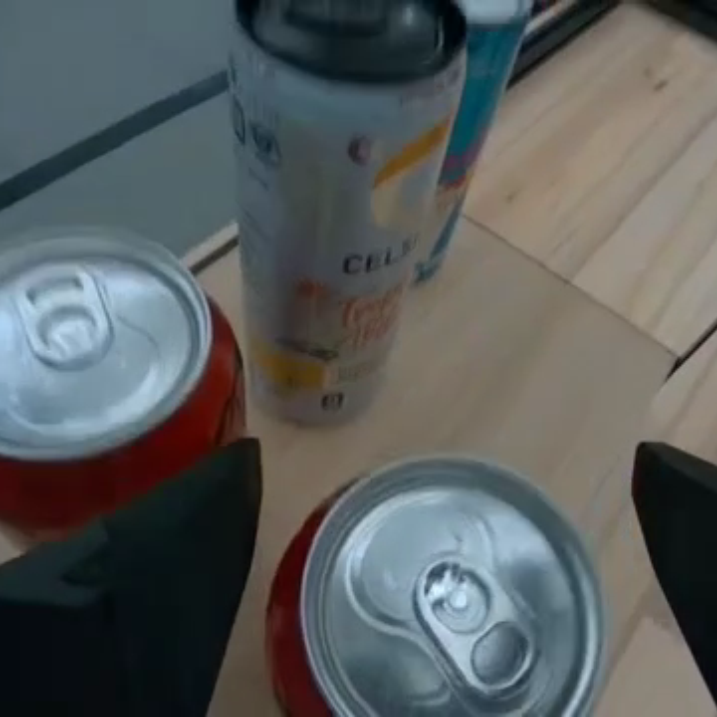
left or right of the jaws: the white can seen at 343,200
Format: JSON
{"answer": "left"}
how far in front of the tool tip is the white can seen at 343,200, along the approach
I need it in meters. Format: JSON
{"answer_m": 0.066}
